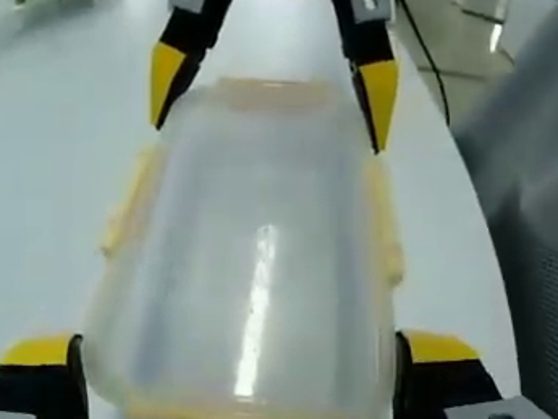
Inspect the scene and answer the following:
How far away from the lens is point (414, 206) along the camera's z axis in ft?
0.782

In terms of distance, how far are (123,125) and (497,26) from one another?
3736 millimetres

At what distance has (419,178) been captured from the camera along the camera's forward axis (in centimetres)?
25.5

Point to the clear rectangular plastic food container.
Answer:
(246, 274)

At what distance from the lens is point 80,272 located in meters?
0.191

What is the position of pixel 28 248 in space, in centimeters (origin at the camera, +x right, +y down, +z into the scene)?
(-17.6, 3.2, 19.6)

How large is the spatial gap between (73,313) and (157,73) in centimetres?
15.3

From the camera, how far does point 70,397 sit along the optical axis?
65 mm

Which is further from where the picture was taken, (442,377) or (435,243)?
(435,243)

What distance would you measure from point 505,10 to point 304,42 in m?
3.637

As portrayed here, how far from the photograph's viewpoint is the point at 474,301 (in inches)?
7.63

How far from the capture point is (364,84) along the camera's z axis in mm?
169

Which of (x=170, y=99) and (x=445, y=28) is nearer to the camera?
(x=170, y=99)

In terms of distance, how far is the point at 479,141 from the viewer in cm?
27.6

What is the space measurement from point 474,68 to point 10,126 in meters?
2.506

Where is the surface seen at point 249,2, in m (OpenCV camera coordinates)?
(-0.039, -0.326, 0.471)

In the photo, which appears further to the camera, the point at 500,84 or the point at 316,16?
the point at 316,16

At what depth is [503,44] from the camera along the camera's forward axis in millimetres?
2208
